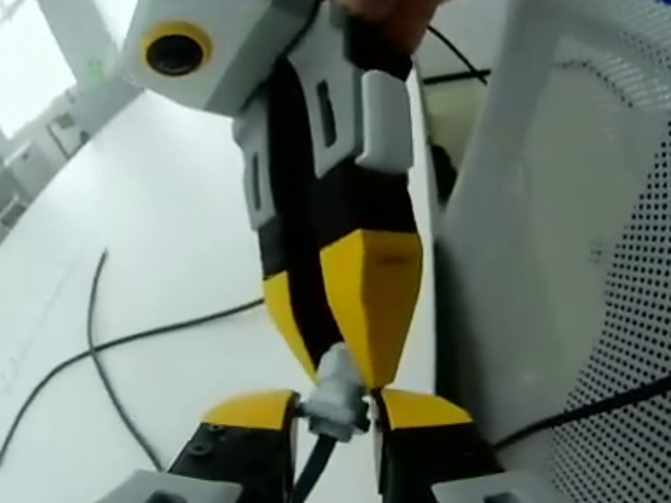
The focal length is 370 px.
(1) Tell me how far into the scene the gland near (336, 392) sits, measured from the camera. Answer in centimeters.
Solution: 11.2 centimeters.
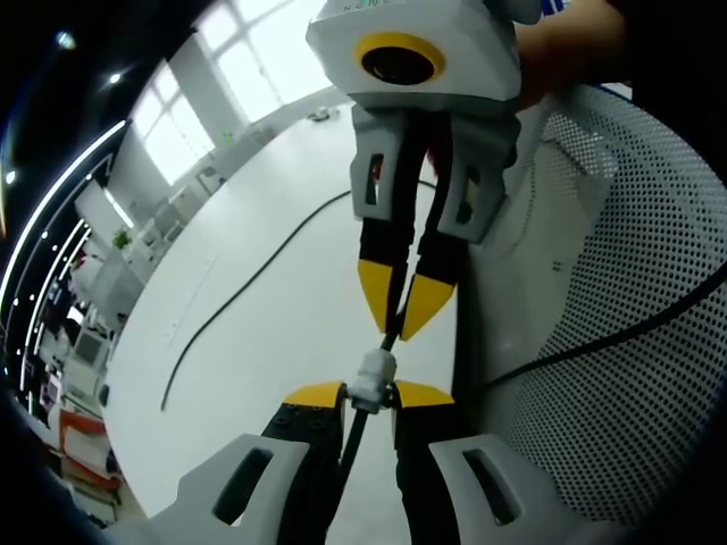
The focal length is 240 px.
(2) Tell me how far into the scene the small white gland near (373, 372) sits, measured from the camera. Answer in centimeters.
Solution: 10.6 centimeters.
